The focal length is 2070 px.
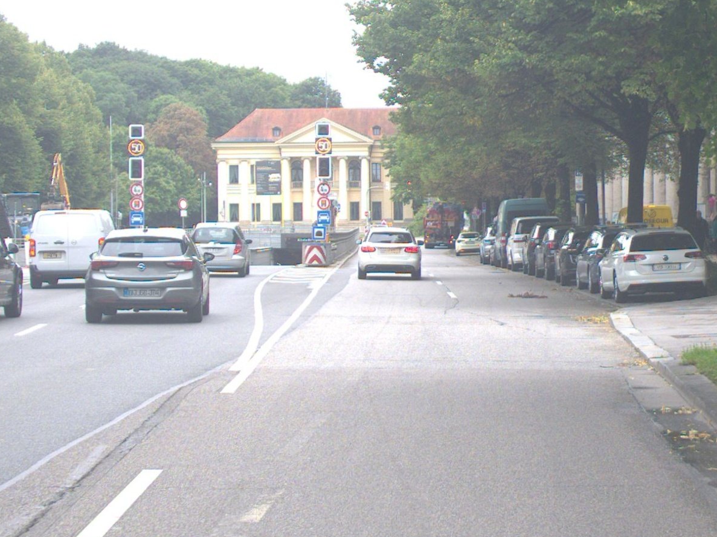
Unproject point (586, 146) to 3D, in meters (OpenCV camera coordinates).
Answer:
(7.82, -4.16, 70.64)

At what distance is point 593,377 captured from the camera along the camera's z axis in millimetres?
20833

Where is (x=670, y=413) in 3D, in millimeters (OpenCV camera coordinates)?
(2610, 1205, 17247)

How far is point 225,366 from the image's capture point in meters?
22.3

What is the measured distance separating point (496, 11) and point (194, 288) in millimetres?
12367

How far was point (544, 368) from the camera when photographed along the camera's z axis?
73.1 ft

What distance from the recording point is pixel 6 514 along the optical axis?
10955 millimetres

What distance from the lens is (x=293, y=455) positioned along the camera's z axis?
13.8 metres

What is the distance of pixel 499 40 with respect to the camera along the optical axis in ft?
127

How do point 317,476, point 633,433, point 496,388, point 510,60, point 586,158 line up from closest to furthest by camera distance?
point 317,476 → point 633,433 → point 496,388 → point 510,60 → point 586,158

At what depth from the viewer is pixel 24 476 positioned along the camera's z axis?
12614mm

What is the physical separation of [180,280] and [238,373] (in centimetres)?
961

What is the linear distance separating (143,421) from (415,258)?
41.2 m

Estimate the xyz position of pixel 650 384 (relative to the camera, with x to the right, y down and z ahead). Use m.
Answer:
(2.83, 1.12, 19.96)

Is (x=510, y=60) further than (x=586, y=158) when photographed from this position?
No

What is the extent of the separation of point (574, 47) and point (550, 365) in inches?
602

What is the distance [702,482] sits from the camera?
41.2 ft

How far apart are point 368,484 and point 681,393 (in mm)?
7453

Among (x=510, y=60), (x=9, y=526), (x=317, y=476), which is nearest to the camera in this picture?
(x=9, y=526)

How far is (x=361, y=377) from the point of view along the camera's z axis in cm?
2077

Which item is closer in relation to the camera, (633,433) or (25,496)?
(25,496)

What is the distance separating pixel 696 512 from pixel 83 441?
16.2ft

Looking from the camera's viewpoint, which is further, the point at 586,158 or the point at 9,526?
the point at 586,158
